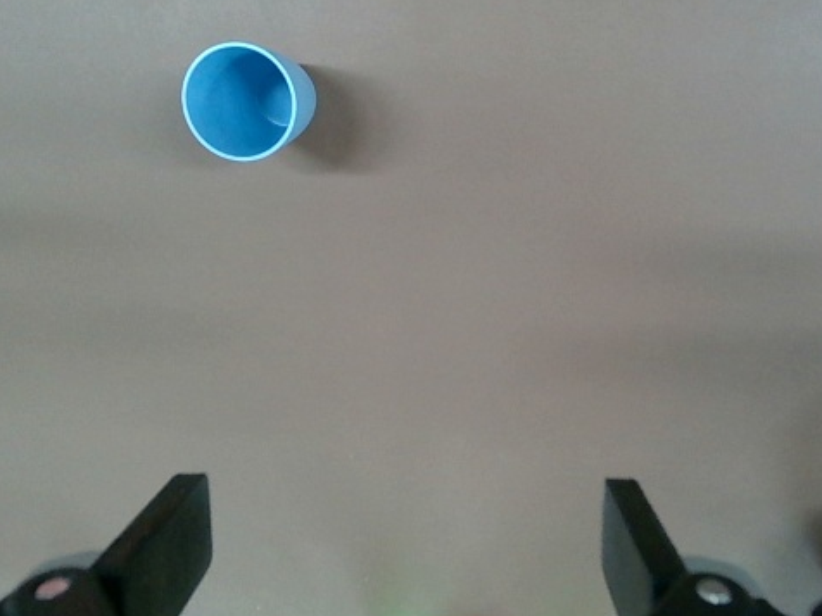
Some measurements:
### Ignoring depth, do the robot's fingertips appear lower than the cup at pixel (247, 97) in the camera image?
Yes.

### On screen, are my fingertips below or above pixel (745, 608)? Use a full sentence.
The fingertips appear above pixel (745, 608) in the camera image.

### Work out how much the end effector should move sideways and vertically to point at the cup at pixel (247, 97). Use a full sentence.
For a straight-on approach to the cup at pixel (247, 97), shift the end effector 15.4 centimetres to the left and 13.9 centimetres up.

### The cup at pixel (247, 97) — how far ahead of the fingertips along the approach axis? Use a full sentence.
Along the gripper's pointing direction, the cup at pixel (247, 97) lies ahead of the fingertips by 39.5 centimetres.

